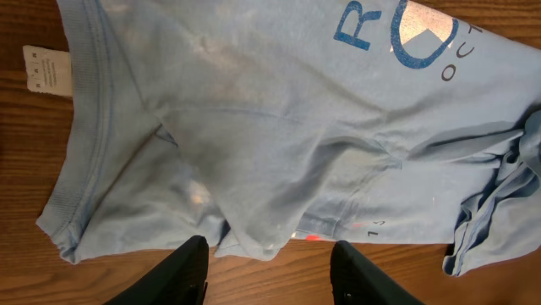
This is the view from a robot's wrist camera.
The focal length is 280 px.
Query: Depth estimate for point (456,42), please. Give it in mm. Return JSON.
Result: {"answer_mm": 213}
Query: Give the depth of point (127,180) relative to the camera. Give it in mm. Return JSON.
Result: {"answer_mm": 199}
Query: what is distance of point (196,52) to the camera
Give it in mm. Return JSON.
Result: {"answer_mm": 177}
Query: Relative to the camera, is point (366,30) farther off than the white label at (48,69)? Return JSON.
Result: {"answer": true}
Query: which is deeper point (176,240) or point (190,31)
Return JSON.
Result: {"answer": "point (176,240)"}
